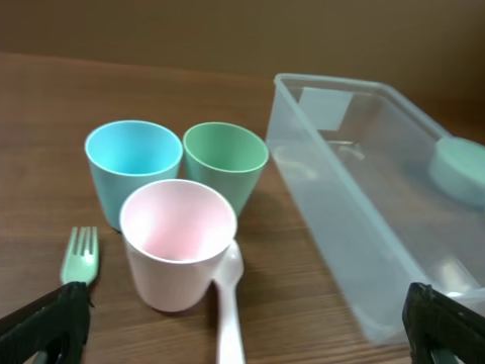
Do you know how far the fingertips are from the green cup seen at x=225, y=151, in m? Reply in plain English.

The green cup seen at x=225, y=151 is located 0.246 meters from the end effector's fingertips.

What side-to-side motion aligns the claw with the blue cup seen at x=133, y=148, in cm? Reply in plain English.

To be in line with the blue cup seen at x=133, y=148, the fingertips should slide 10.5 centimeters to the left.

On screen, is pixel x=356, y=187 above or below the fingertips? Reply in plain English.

In the frame, pixel x=356, y=187 is above the fingertips.

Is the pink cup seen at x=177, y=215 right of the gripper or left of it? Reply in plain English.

Horizontally, the pink cup seen at x=177, y=215 is offset from the gripper to the left.

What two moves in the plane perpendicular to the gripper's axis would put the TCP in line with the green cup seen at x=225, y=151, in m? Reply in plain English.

Aligning the claw with the green cup seen at x=225, y=151 in the end effector's frame takes 0.023 meters to the left and 0.045 meters down.

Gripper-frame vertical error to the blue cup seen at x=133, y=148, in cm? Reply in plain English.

For the arm to point straight at the blue cup seen at x=133, y=148, its up/down shift in the gripper's frame is 3.2 centimeters down.

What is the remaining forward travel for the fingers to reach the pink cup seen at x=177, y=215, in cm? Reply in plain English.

The forward distance from the fingertips along the approach axis to the pink cup seen at x=177, y=215 is 14.2 centimeters.

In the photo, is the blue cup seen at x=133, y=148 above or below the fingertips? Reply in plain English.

In the photo, the blue cup seen at x=133, y=148 is above the fingertips.

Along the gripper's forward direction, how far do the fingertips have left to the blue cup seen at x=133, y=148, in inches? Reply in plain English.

The forward offset of the blue cup seen at x=133, y=148 from the gripper's fingertips along the gripper's axis is 8.4 inches.

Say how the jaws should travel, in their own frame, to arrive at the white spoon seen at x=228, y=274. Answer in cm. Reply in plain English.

Measured from the fingertips in the end effector's frame, the white spoon seen at x=228, y=274 lies 1.7 centimeters to the left, 12.4 centimeters down and 15.0 centimeters forward.

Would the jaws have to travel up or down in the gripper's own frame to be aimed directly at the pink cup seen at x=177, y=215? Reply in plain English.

In the gripper's frame, pointing straight at the pink cup seen at x=177, y=215 requires the gripper to move down.

